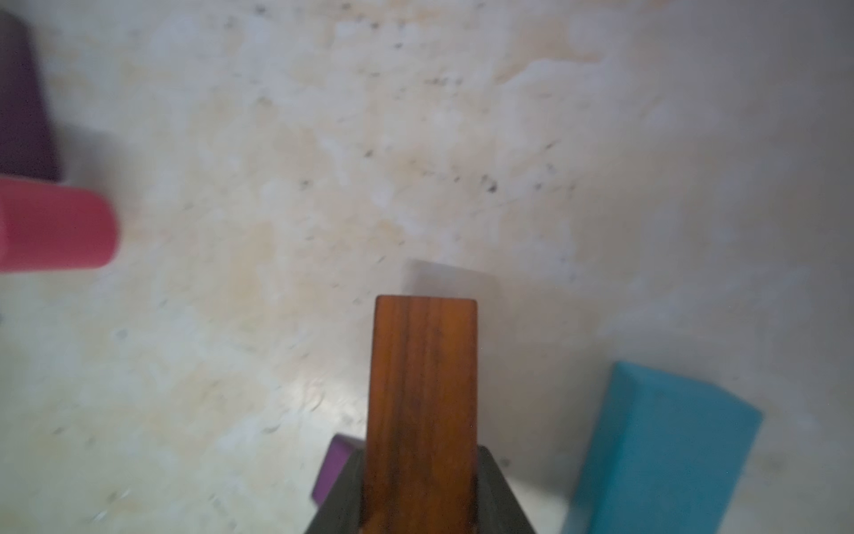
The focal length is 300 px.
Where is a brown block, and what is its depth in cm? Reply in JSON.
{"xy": [422, 401], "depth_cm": 7.5}
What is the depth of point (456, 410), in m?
0.075
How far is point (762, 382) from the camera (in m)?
0.082
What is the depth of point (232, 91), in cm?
10.2
